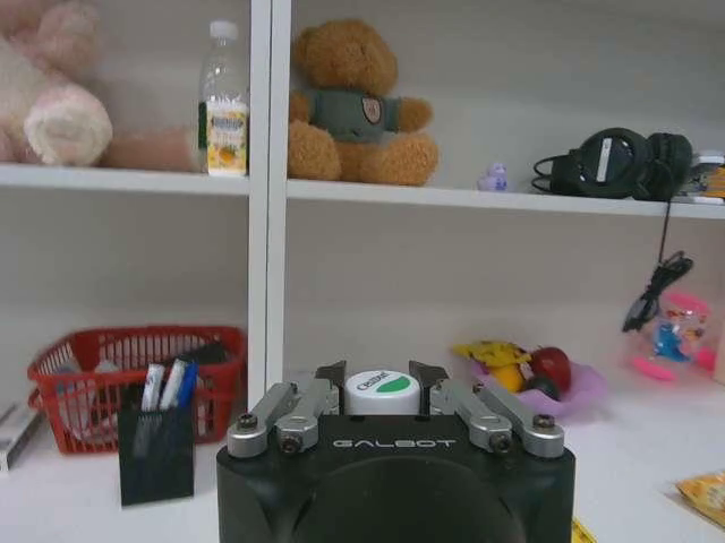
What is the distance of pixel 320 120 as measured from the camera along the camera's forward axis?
0.603 meters

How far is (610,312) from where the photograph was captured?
904mm

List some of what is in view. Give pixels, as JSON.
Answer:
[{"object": "green-capped bottle", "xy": [381, 391]}]

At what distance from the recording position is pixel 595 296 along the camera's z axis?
88.8 centimetres

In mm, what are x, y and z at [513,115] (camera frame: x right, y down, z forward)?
(271, -279, 770)

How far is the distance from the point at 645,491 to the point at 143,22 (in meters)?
0.896

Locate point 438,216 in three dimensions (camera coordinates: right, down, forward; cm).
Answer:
(14.0, -10.3, 77.2)

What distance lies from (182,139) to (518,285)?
0.626 metres

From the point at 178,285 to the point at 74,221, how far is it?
0.170m

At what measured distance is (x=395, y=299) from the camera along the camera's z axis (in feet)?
2.577

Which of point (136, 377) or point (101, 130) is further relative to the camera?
point (136, 377)

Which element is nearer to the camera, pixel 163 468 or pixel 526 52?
pixel 163 468

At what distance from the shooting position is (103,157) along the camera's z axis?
1.862ft

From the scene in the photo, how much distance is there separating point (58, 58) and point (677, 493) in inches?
35.30

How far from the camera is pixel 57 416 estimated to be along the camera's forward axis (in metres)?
0.518

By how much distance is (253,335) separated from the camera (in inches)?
19.26

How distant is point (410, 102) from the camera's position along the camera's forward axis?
63.2 cm

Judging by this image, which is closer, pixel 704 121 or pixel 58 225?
pixel 58 225
